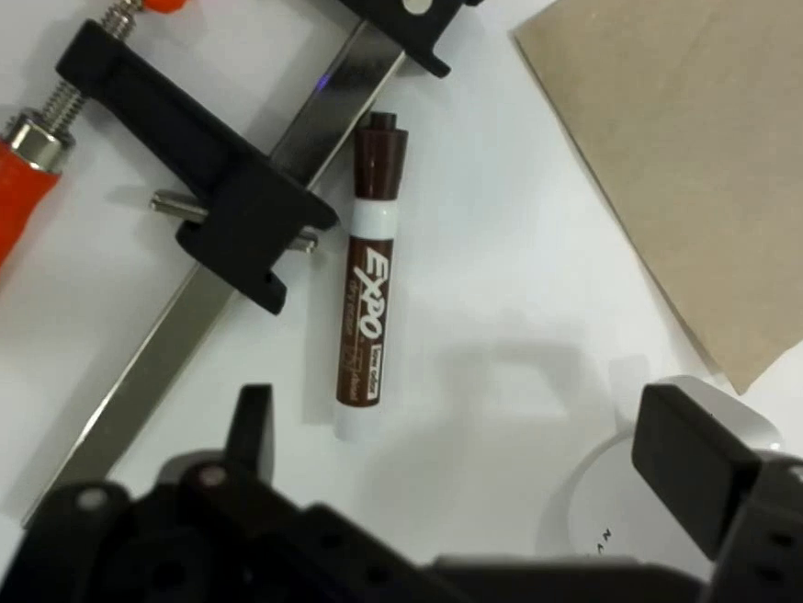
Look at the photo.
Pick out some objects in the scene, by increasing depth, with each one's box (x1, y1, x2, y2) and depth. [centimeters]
1. bar clamp: [56, 0, 481, 313]; 21.2 cm
2. brown Expo marker: [334, 112, 408, 441]; 21.5 cm

